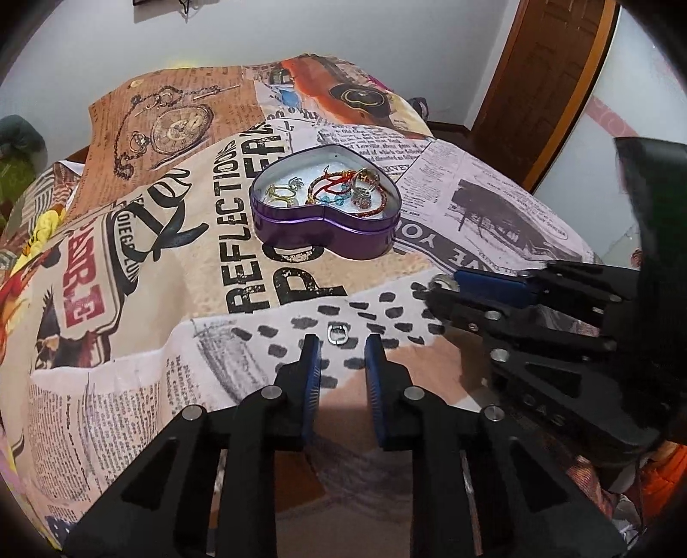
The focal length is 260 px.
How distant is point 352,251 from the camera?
17.0cm

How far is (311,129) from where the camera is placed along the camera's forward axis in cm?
26.1

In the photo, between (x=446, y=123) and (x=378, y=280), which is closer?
(x=378, y=280)

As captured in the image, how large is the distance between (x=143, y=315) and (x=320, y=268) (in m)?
0.122

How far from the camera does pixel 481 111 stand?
5.218ft

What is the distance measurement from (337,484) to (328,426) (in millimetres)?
27

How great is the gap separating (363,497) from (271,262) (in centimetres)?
13.6

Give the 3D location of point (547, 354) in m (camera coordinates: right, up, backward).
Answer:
(0.083, -0.032, -0.081)

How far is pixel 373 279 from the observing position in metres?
0.166

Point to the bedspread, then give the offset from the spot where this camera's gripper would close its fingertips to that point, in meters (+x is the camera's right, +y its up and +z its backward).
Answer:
(129,343), offset (-0.134, -0.007, 0.010)

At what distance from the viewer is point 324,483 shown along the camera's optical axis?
80 mm

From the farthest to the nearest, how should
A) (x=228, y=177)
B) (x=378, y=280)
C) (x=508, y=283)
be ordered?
(x=228, y=177) → (x=378, y=280) → (x=508, y=283)

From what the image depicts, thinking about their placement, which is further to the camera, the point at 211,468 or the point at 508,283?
the point at 508,283

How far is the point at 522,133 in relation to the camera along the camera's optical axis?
1.349m

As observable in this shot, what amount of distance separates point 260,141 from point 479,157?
2053 millimetres

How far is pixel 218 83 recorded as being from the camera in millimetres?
408

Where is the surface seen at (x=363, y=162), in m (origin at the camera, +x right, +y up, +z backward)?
(0.015, 0.091, -0.195)

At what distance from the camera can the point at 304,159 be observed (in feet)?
0.636
